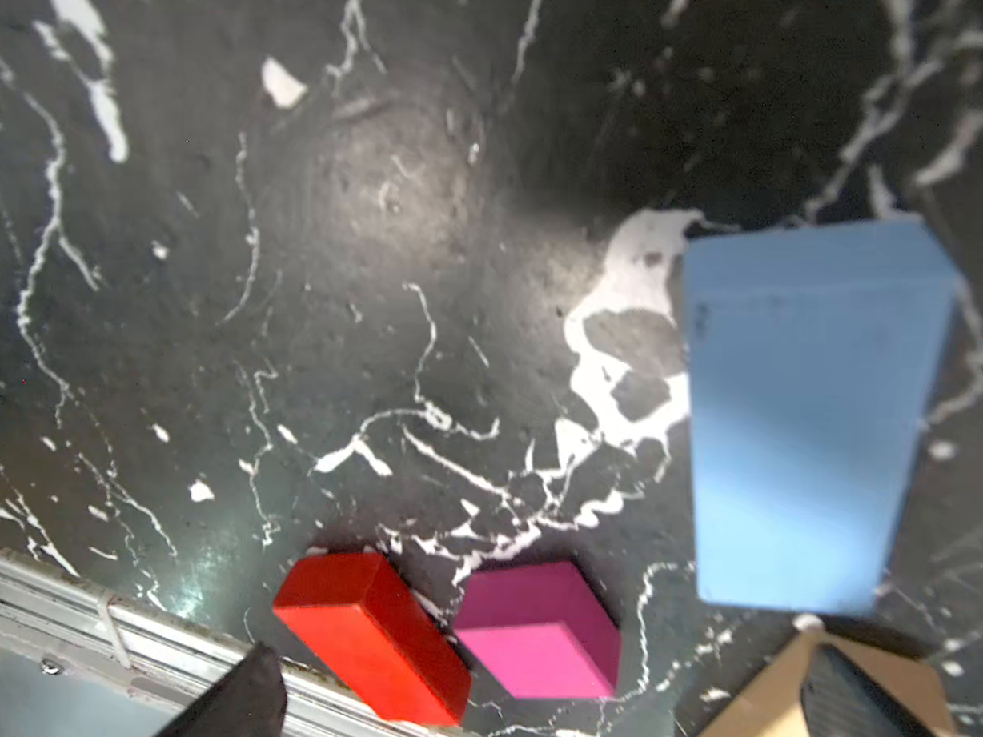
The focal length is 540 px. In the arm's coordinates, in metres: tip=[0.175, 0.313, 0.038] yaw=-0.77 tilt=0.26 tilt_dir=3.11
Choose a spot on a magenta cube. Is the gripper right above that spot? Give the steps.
Magenta cube: pixel (533, 623)
Going straight down, the gripper lands at: (576, 530)
Gap right in the image ≈ -0.007 m
Gap up in the image ≈ -0.015 m
Image right, in the arm's axes = (cos(yaw), sin(yaw)) = (cos(-0.77), sin(-0.77)) = (0.718, -0.696)
Image up, in the arm's axes = (-sin(yaw), cos(yaw)) = (0.696, 0.718)
Move = gap right * image right + gap up * image up = -0.007 * (0.718, -0.696) + (-0.015) * (0.696, 0.718) = (-0.015, -0.006) m
Target = tip + move = (0.175, 0.313) + (-0.015, -0.006) = (0.160, 0.307) m
Distance to move = sqrt((-0.015)^2 + (-0.006)^2) = 0.016 m
Lined up (within 0.02 m)? 0.016 < 0.02, so yes
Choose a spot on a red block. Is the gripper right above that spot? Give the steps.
Red block: pixel (347, 606)
Going straight down, the gripper lands at: (576, 530)
Gap right in the image ≈ -0.053 m
Gap up in the image ≈ -0.024 m
Image right, in the arm's axes = (cos(yaw), sin(yaw)) = (cos(-0.77), sin(-0.77)) = (0.718, -0.696)
Image up, in the arm's axes = (-sin(yaw), cos(yaw)) = (0.696, 0.718)
Move = gap right * image right + gap up * image up = -0.053 * (0.718, -0.696) + (-0.024) * (0.696, 0.718) = (-0.055, 0.020) m
Target = tip + move = (0.175, 0.313) + (-0.055, 0.020) = (0.120, 0.333) m
Distance to move = sqrt((-0.055)^2 + 0.020^2) = 0.059 m
Lined up (within 0.02 m)? 0.059 >= 0.02, so no
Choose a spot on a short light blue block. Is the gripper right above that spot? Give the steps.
Short light blue block: pixel (816, 310)
Going straight down, the gripper lands at: (576, 530)
Gap right in the image ≈ 0.029 m
Gap up in the image ≈ 0.065 m
Image right, in the arm's axes = (cos(yaw), sin(yaw)) = (cos(-0.77), sin(-0.77)) = (0.718, -0.696)
Image up, in the arm's axes = (-sin(yaw), cos(yaw)) = (0.696, 0.718)
Move = gap right * image right + gap up * image up = 0.029 * (0.718, -0.696) + 0.065 * (0.696, 0.718) = (0.066, 0.026) m
Target = tip + move = (0.175, 0.313) + (0.066, 0.026) = (0.241, 0.339) m
Distance to move = sqrt(0.066^2 + 0.026^2) = 0.071 m
Lined up (within 0.02 m)? 0.071 >= 0.02, so no
